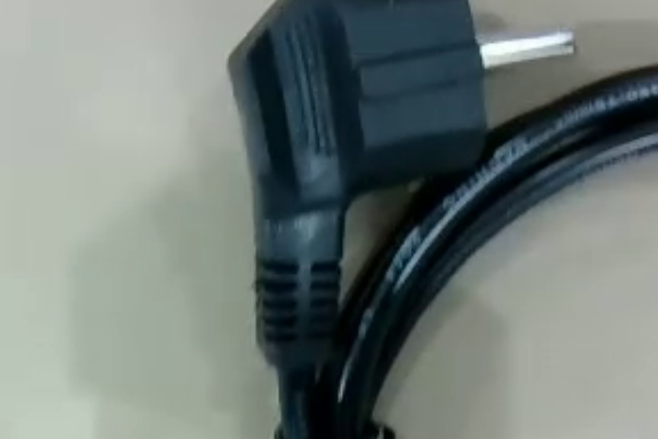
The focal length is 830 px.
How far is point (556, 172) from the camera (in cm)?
13.2
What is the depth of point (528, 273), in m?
0.147
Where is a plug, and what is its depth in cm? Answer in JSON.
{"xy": [362, 72], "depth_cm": 11.1}
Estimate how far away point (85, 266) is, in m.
0.158
